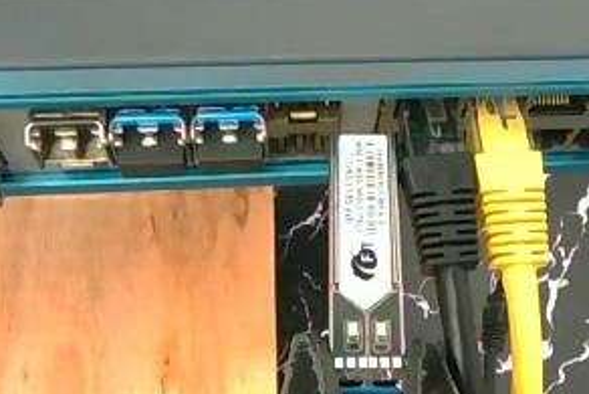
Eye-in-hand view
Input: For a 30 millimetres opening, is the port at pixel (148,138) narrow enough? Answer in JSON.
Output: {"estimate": true}
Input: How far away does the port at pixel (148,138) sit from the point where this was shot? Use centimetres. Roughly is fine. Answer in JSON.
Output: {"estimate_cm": 14}
